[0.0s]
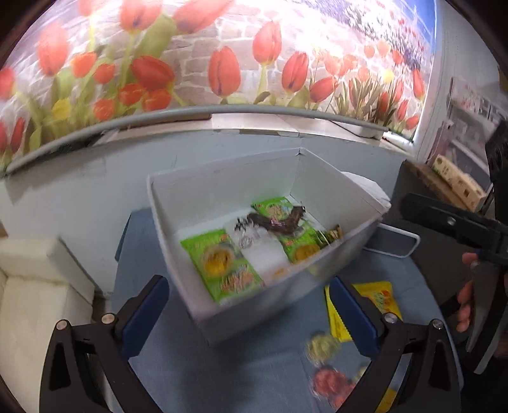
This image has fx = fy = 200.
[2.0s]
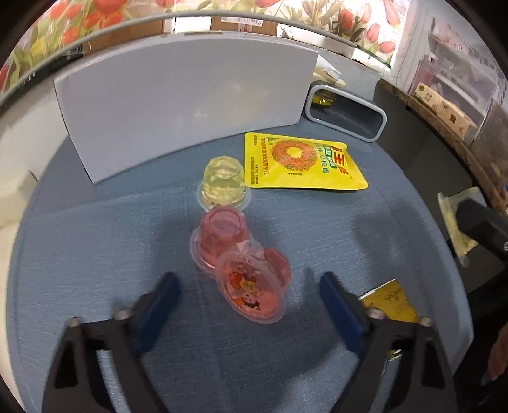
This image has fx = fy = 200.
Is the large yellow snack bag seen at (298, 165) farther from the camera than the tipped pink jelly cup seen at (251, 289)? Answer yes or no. yes
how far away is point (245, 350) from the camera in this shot 0.099 m
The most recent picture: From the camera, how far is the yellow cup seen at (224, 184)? 0.142 m
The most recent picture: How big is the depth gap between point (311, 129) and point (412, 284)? 0.127 m
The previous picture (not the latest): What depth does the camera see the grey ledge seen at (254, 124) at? 0.415 m
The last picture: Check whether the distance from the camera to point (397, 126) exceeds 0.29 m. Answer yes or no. yes
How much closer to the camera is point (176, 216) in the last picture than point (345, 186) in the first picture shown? 0.151 m
